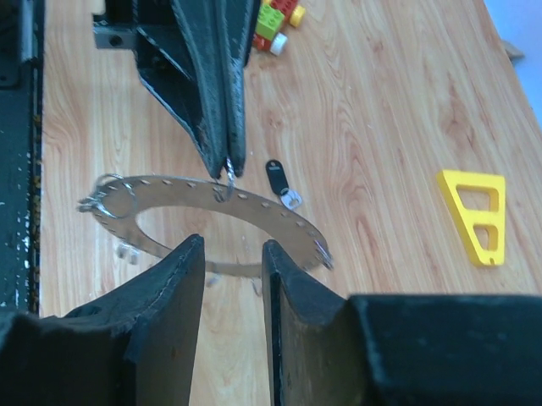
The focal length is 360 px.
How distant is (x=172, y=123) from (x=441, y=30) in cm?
47.4

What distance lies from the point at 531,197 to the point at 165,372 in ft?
1.98

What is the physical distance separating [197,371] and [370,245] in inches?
9.54

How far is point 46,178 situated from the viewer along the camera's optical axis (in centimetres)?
37.5

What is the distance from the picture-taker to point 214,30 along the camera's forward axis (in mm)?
132

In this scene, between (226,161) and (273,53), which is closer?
(226,161)

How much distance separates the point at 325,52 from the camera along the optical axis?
0.53 meters

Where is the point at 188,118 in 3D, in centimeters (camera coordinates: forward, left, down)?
(15.8, 3.7, -3.7)

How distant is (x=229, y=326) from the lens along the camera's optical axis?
0.38m

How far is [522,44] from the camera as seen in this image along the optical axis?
62.7cm

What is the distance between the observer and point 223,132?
0.14 metres

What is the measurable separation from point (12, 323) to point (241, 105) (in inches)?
4.55

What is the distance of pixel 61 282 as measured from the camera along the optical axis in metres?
0.35

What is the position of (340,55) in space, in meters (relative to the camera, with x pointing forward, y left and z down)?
(0.535, -0.100, -0.216)

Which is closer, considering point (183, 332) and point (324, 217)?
point (183, 332)

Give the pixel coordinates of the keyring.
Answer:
[265, 207]

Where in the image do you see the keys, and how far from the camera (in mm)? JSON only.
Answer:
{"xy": [279, 178], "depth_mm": 439}

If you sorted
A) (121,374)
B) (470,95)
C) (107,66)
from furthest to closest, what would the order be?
(470,95)
(107,66)
(121,374)

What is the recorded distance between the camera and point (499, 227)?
1.592 ft
